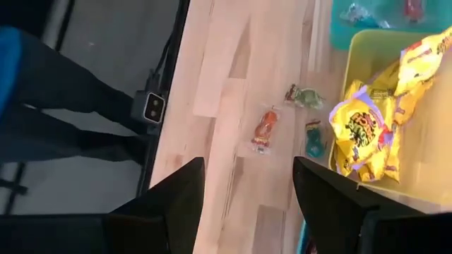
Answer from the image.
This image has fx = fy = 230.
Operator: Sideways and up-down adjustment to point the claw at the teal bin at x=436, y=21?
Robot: right 280 mm and up 83 mm
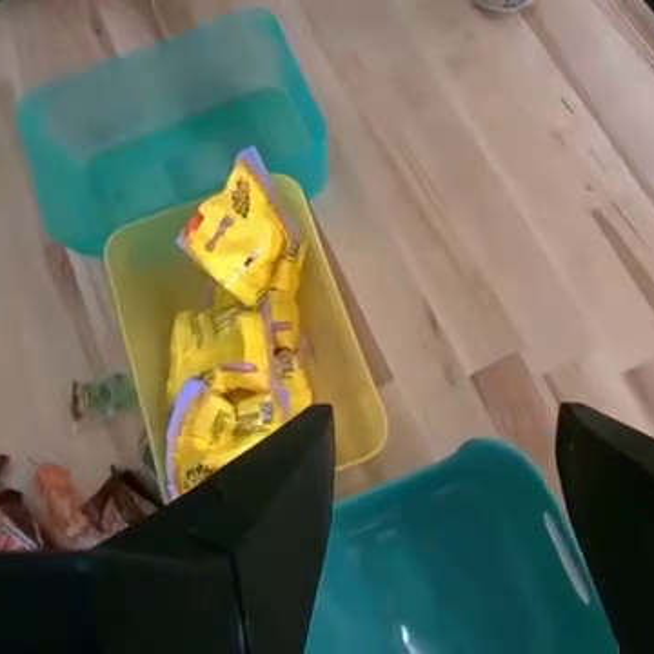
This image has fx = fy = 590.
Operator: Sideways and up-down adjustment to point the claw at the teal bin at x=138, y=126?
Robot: left 212 mm and up 43 mm
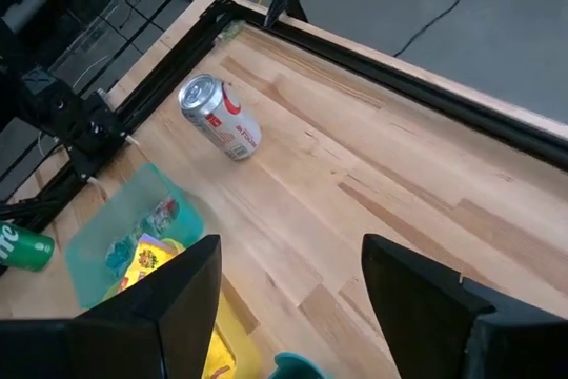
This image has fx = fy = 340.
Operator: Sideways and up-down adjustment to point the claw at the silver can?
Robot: left 75 mm and up 2 mm
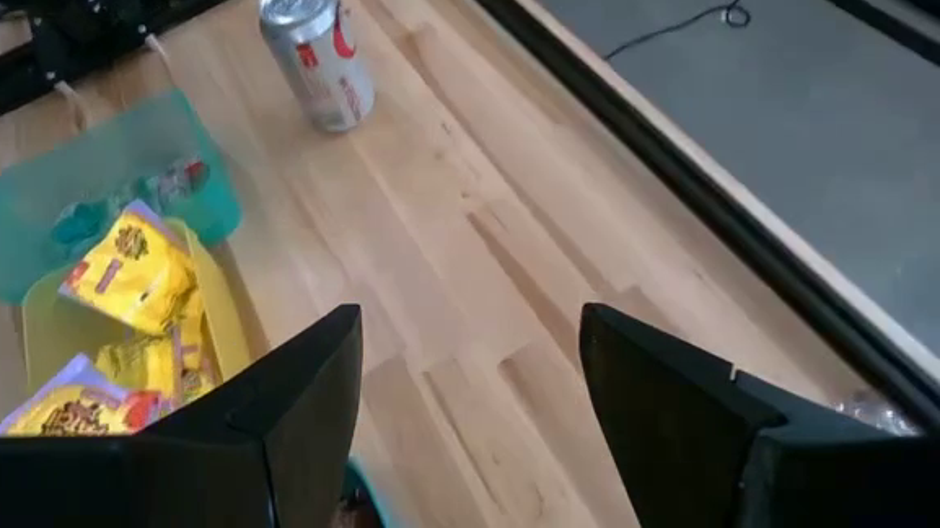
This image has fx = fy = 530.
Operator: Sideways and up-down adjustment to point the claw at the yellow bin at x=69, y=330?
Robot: left 276 mm and down 145 mm
